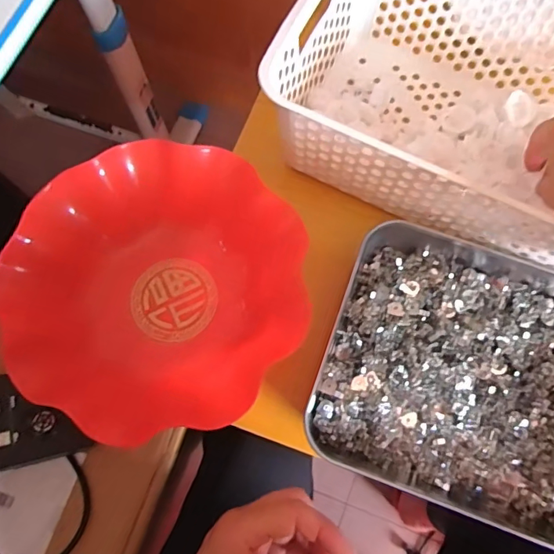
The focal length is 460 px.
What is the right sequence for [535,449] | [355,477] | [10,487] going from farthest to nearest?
1. [355,477]
2. [10,487]
3. [535,449]

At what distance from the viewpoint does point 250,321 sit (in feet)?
1.23

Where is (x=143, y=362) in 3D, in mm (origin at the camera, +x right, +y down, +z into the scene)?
(-109, 70, 375)

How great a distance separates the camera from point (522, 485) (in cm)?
35.2

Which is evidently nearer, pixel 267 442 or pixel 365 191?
pixel 365 191

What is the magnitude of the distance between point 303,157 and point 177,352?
7.82 inches

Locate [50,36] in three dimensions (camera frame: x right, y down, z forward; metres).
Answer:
(-0.379, -0.401, 0.778)

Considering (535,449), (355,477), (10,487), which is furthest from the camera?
(355,477)

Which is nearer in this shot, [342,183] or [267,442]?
[342,183]

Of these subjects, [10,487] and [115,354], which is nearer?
[115,354]

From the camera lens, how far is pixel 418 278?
379 mm

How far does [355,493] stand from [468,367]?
0.56m

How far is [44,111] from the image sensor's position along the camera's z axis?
0.97 metres

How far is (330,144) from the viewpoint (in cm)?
35.1

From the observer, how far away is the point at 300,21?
0.35 meters

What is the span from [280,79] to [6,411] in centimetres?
34.2

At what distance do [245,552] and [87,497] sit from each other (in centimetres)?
21.4

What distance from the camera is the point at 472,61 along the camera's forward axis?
44.6 centimetres

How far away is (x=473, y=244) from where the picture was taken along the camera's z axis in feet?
1.25

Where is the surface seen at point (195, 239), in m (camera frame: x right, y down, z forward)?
(-0.072, -0.033, 0.404)

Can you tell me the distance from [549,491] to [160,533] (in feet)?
1.12

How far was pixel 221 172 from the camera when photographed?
0.37 m

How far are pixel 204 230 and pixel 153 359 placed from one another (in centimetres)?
11.7
